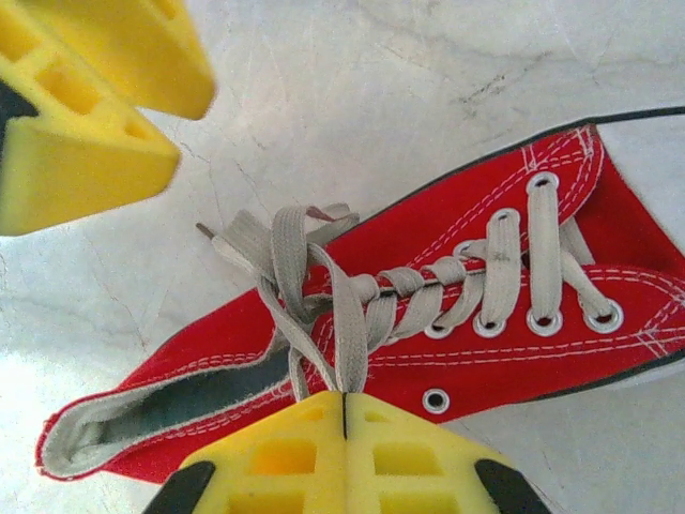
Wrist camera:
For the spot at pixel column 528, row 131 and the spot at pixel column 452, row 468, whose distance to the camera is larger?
Looking at the spot at pixel column 528, row 131 and the spot at pixel column 452, row 468, the one further back is the spot at pixel column 528, row 131.

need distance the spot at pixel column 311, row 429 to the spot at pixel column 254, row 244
The direct distance between the spot at pixel column 311, row 429 and the spot at pixel column 254, row 244 works out to 59 millimetres.

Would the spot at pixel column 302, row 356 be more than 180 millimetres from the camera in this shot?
nope

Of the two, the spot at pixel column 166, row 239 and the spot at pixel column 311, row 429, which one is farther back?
Comparing the spot at pixel column 311, row 429 and the spot at pixel column 166, row 239, the more distant object is the spot at pixel column 166, row 239.

